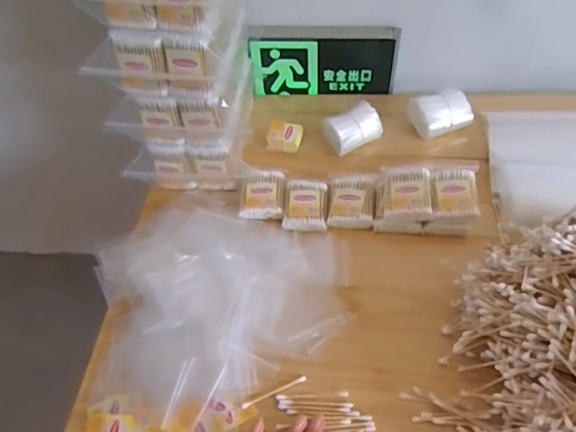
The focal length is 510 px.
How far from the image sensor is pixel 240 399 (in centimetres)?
51.2

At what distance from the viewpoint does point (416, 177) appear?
0.623 metres

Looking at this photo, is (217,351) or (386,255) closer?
(217,351)

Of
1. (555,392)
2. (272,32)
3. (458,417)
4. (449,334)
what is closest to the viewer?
(555,392)

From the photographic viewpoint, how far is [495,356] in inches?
18.63

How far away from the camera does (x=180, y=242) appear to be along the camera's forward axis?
0.585 meters

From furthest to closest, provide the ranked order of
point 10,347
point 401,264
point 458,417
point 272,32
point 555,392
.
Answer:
point 10,347 → point 272,32 → point 401,264 → point 458,417 → point 555,392

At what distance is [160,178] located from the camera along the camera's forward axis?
0.680 metres

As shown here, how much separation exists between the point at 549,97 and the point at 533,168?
0.168 metres

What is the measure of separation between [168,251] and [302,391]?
0.214 metres

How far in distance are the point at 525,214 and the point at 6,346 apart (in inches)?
46.56

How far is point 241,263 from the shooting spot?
0.576m

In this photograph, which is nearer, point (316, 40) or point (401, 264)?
point (401, 264)

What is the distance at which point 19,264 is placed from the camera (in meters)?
1.246

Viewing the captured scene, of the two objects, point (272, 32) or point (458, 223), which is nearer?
point (458, 223)

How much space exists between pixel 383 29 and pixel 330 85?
0.371ft

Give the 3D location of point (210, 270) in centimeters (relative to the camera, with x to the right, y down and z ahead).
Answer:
(-8.6, 6.1, 56.6)

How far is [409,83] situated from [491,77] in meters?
0.117

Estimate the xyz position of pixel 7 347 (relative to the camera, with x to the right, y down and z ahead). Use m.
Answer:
(-0.678, 0.316, 1.215)

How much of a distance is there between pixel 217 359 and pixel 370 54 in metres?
0.492

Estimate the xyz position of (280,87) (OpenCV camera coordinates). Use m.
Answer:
(-0.012, -0.203, 0.799)

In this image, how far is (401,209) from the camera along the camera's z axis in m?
0.604

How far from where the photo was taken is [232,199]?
2.195 feet
